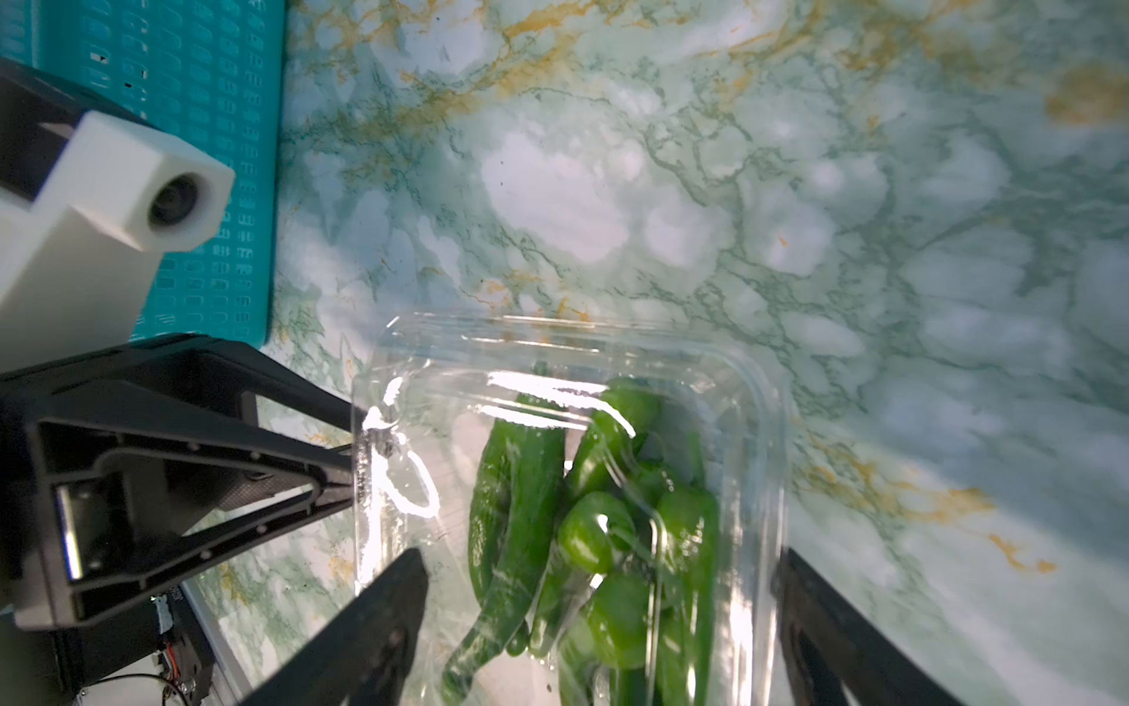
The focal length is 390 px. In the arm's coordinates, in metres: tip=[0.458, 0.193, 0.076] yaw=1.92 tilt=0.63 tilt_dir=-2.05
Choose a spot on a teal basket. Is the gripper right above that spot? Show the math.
Teal basket: pixel (186, 60)
Going straight down, the gripper lands at: (616, 535)
Offset right in the picture ≈ -0.268 m
Offset up in the picture ≈ 0.200 m
Picture right, in the arm's axes = (cos(yaw), sin(yaw)) = (cos(1.92), sin(1.92)) = (-0.342, 0.940)
Picture up, in the arm's axes = (-sin(yaw), cos(yaw)) = (-0.940, -0.342)
Move = offset right · picture right + offset up · picture up = -0.268 · (-0.342, 0.940) + 0.200 · (-0.940, -0.342) = (-0.096, -0.320) m
Goal = tip + move = (0.458, 0.193) + (-0.096, -0.320) = (0.362, -0.127) m
Length of the move = √((-0.096)² + (-0.320)²) = 0.334 m
Lined up (within 0.02 m)? 0.334 ≥ 0.02, so no
